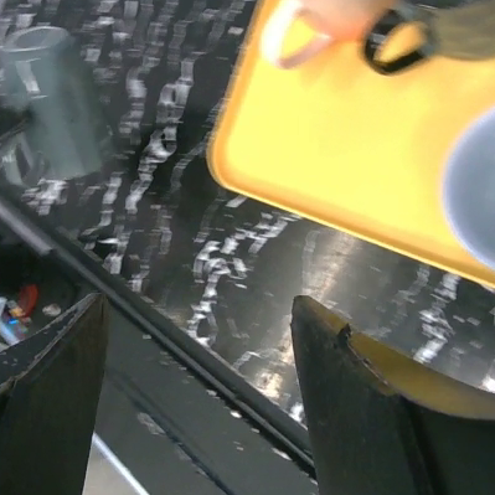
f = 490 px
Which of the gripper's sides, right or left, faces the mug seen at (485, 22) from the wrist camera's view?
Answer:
right
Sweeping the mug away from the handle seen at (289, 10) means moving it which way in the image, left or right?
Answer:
right
